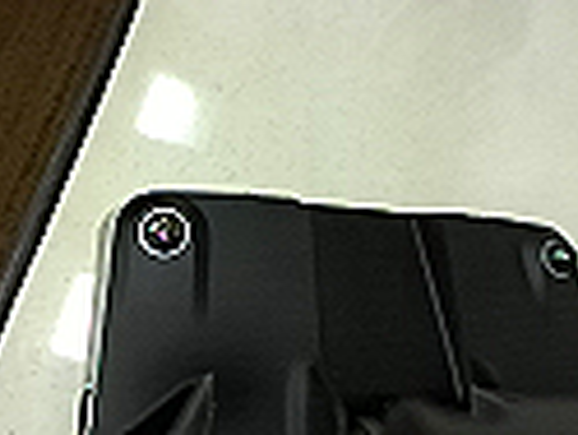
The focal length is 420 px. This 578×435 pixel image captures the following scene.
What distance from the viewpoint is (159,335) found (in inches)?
17.55

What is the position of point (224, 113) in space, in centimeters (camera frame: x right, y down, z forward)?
(-13.0, -20.9, 83.8)

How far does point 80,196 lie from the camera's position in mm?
697

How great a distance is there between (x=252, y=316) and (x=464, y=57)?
3.085 ft

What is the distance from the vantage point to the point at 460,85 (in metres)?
1.055

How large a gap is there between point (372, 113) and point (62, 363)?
2.536 feet

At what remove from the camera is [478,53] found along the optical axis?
1106 millimetres

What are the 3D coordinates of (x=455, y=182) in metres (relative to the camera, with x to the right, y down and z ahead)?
(0.378, -0.079, 0.971)

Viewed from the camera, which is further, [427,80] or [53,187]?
[427,80]

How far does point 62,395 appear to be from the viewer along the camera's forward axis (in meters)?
0.611

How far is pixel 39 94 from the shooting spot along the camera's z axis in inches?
28.45

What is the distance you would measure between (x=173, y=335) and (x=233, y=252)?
0.112 meters

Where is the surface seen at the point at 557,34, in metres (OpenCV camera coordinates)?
(0.760, -0.520, 1.221)

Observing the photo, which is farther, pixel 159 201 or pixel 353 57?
pixel 353 57

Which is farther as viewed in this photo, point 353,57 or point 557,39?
point 557,39

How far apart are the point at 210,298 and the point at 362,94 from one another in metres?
0.665

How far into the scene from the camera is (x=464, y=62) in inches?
42.61

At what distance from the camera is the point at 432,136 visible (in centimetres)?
98.7

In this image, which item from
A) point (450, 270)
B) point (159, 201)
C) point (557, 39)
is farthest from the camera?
point (557, 39)

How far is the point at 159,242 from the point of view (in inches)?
18.28

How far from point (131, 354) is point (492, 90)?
1.051m

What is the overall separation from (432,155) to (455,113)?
142mm

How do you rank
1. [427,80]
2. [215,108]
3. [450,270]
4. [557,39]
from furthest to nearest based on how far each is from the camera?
[557,39] > [427,80] > [215,108] > [450,270]
